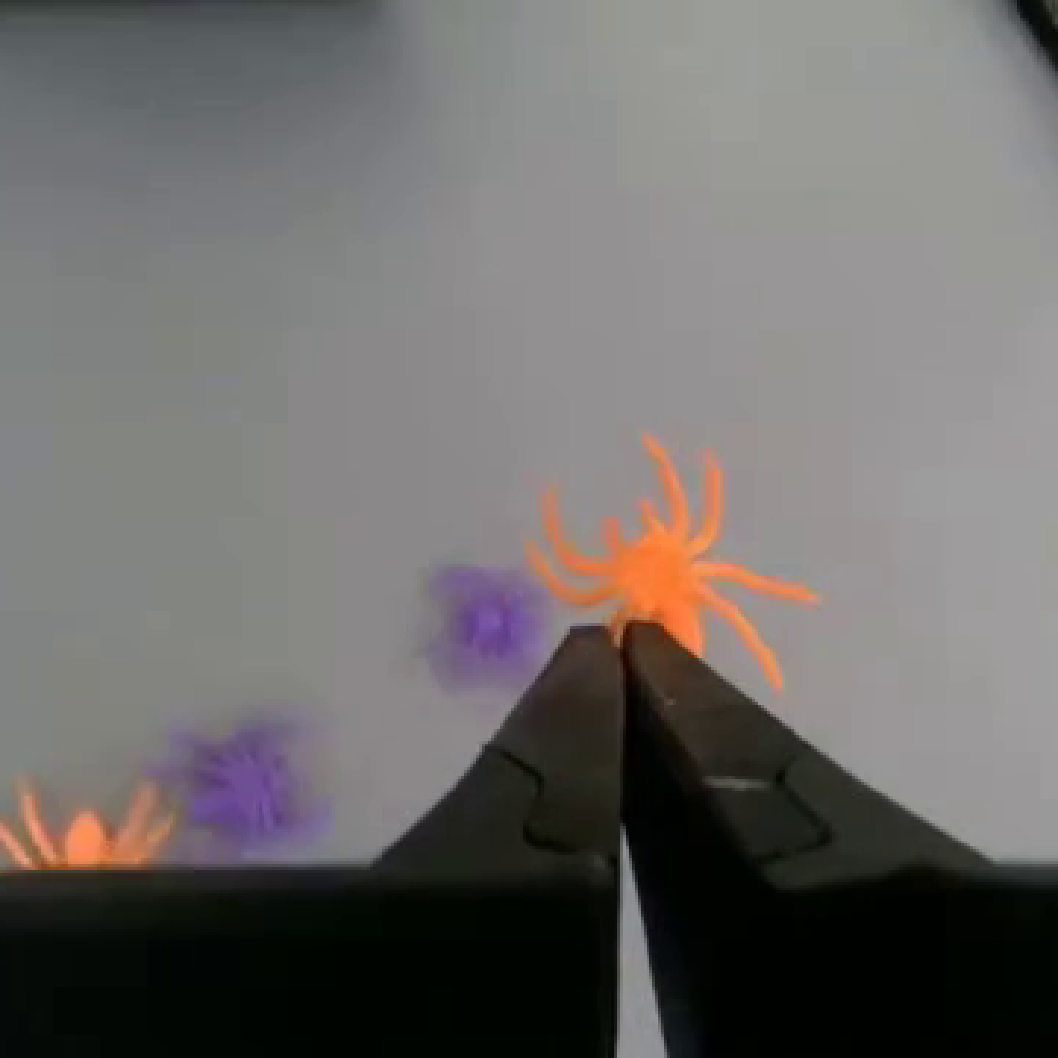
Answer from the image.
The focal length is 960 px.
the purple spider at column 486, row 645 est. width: 2.4cm
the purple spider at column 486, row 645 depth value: 20.9cm
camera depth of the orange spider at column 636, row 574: 23.2cm
